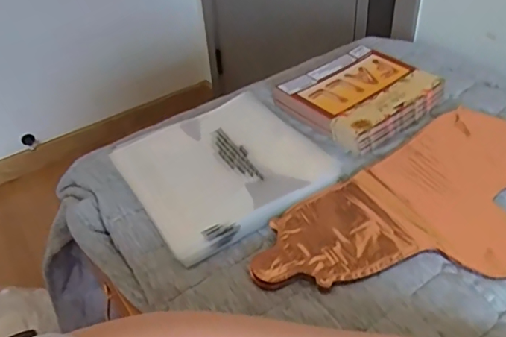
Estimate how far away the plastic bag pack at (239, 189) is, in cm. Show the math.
Edges: (170, 250), (335, 158)
Real span ≈ 23.2 cm
Span in the image = √((335 - 170)² + (250 - 158)²) = 189 px
Focal length ≈ 470 px
Depth = focal length × real span / span in the image = 470 × 23.2 / 189 = 57.7 cm
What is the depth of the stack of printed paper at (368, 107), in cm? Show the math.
Edges: (273, 93), (442, 80)
Real span ≈ 25.1 cm
Span in the image = √((442 - 273)² + (93 - 80)²) = 169 px
Depth = focal length × real span / span in the image = 470 × 25.1 / 169 = 69.8 cm
